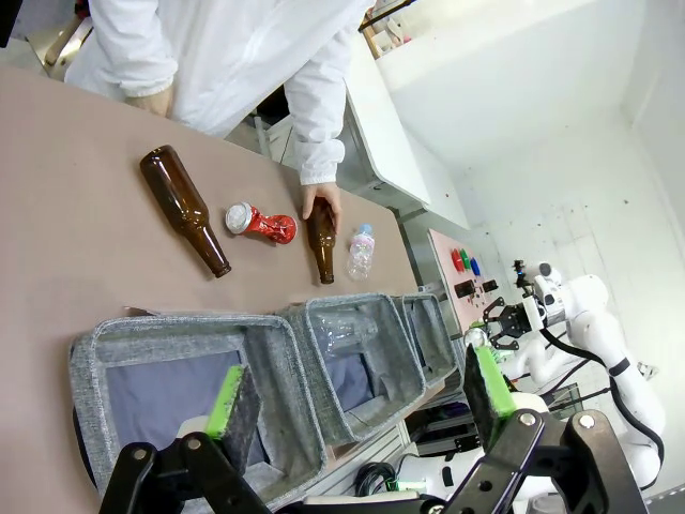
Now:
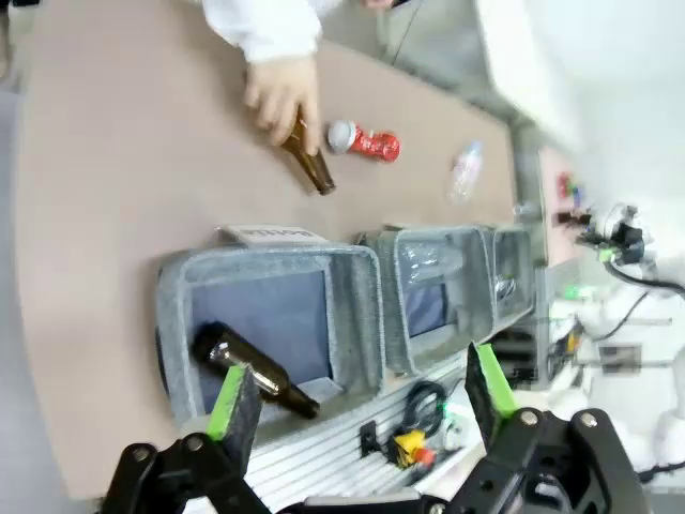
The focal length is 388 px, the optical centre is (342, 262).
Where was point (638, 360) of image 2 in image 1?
[577, 395]
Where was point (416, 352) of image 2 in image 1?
[352, 423]
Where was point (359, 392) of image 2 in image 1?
[300, 472]
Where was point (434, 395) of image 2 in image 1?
[381, 477]
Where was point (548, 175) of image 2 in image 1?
[443, 251]
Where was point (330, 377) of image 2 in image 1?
[266, 461]
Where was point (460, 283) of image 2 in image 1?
[379, 352]
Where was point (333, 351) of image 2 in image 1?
[264, 434]
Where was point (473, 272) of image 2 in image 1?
[390, 338]
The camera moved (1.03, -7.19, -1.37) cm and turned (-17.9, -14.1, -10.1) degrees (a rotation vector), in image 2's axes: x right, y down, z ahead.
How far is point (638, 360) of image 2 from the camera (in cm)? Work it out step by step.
In image 1: (577, 395)
Lens distortion: too large to triangulate
Estimated depth ≈ 189.9 cm
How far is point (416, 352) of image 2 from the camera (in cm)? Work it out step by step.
In image 1: (352, 423)
Lens distortion: too large to triangulate
Estimated depth ≈ 66.8 cm
